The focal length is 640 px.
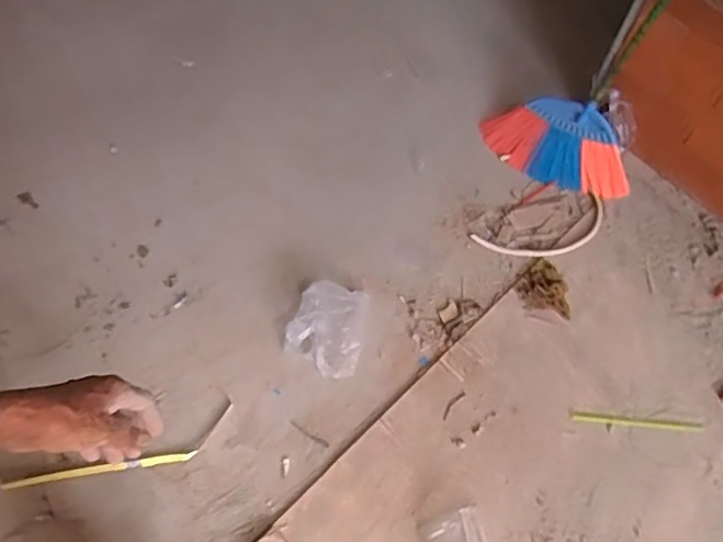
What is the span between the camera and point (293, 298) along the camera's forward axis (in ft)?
4.360

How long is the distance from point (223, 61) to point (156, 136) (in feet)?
0.887

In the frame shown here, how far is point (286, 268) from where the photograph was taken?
1.358 metres

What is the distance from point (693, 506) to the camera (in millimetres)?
1172

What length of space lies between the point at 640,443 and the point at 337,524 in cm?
59.7

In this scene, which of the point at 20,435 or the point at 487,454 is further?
the point at 487,454

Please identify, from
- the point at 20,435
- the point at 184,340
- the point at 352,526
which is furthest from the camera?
the point at 184,340

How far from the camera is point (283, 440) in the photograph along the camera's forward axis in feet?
4.007

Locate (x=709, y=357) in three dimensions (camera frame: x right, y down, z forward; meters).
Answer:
(0.711, 0.176, 1.282)

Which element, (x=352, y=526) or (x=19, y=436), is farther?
(x=352, y=526)

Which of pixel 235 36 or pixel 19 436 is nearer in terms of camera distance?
pixel 19 436

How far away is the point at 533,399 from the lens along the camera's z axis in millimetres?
1249

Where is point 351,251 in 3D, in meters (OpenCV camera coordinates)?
(-0.021, -0.041, 1.376)

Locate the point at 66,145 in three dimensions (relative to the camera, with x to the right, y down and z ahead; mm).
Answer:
(-681, -290, 1489)

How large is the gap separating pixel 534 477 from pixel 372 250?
1.847 ft

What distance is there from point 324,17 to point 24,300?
1021 millimetres

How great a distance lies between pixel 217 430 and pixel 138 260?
411 millimetres

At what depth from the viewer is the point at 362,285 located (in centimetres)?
135.1

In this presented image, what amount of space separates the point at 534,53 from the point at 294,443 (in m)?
1.643

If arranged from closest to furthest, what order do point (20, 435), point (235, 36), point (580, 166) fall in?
point (20, 435) → point (580, 166) → point (235, 36)

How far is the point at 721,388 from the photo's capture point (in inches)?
49.40

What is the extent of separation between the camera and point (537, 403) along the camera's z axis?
124.7cm

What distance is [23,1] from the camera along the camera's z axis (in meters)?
1.606
